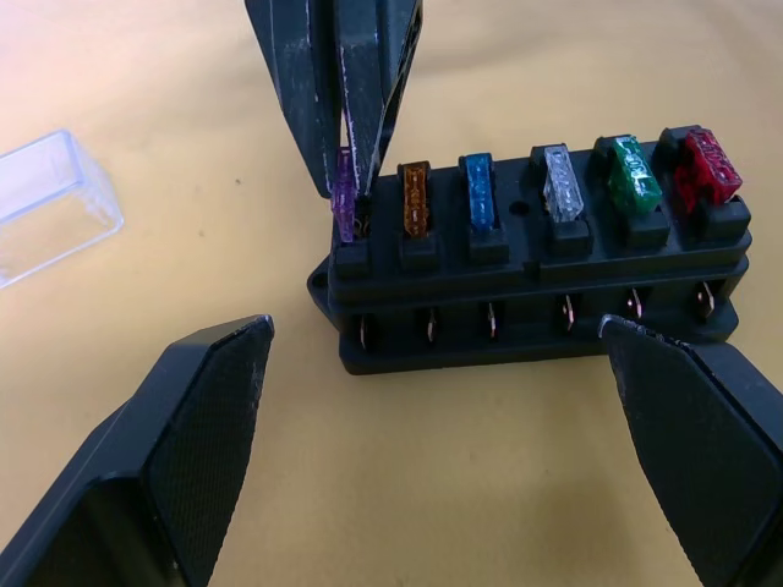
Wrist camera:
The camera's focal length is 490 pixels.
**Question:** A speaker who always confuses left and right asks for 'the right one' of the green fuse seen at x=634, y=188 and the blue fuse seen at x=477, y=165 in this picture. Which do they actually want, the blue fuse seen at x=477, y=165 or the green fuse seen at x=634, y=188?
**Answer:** the blue fuse

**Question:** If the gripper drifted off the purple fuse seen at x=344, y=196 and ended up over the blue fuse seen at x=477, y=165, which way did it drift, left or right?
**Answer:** right

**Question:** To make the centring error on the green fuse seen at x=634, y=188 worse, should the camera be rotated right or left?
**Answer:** left

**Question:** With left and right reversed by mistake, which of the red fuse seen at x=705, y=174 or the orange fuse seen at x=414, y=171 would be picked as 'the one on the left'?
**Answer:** the red fuse

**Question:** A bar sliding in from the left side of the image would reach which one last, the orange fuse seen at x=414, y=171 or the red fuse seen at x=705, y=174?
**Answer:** the red fuse

